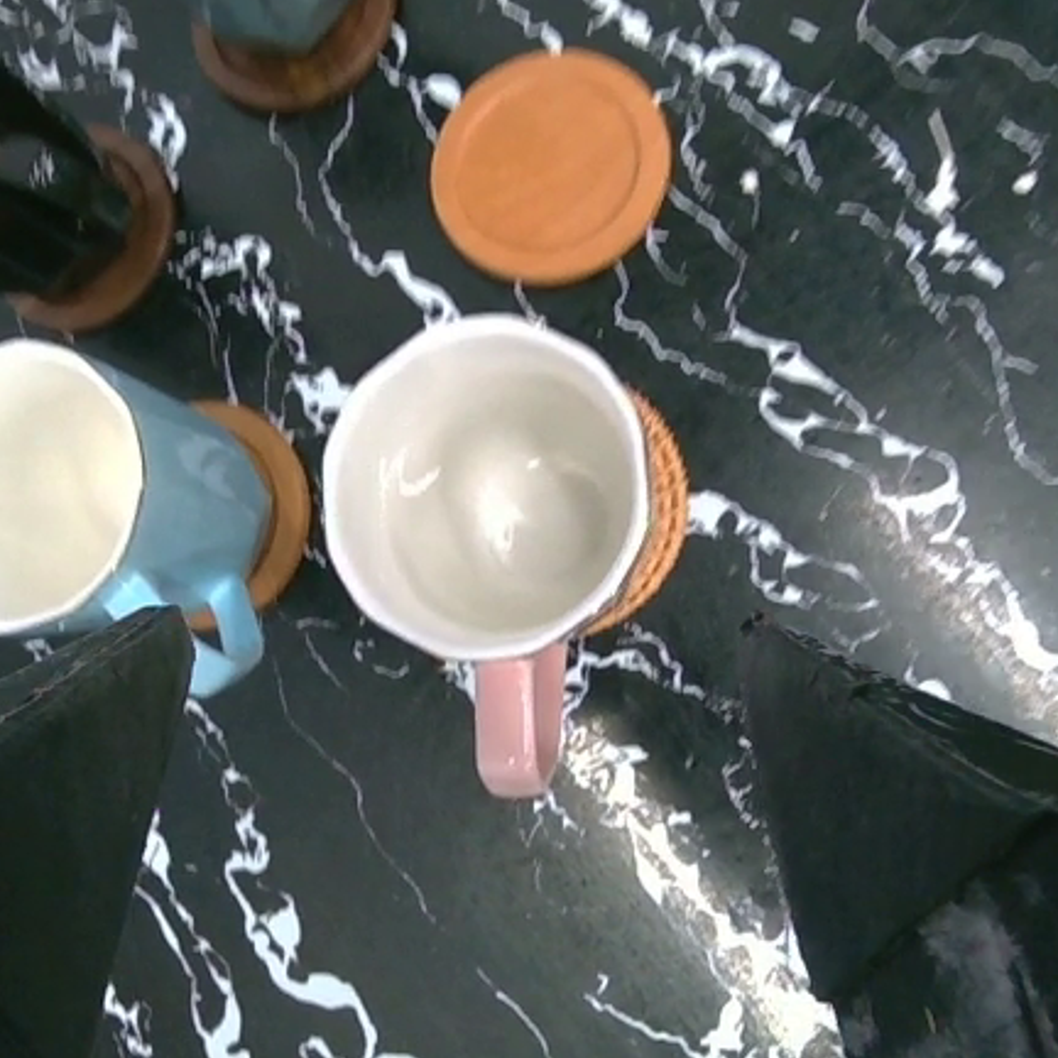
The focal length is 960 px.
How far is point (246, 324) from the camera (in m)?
0.388
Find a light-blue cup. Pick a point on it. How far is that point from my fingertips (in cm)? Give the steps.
Where the fingertips would meet: pixel (456, 637), depth ≈ 14.9 cm
Light-blue cup: pixel (64, 498), depth ≈ 29.6 cm
Ahead = object depth - fingertip depth = 29.6 - 14.9 = 14.7 cm
Right of the fingertips ≈ -12.4 cm
Down from the fingertips ≈ -2.4 cm
Total distance = √(ahead² + right² + down²) = √(14.7² + (-12.4)² + (-2.4)²) = 19.4 cm
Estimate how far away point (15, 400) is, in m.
0.275
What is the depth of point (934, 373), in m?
0.322
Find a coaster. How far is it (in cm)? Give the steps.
Location: (554, 148)
Edges: (432, 167), (669, 167)
Apparent size = 669 - 432 = 237 px
Actual size ≈ 9.0 cm
Depth = focal length · actual size / apparent size = 960 · 9.0 / 237 = 36.5 cm
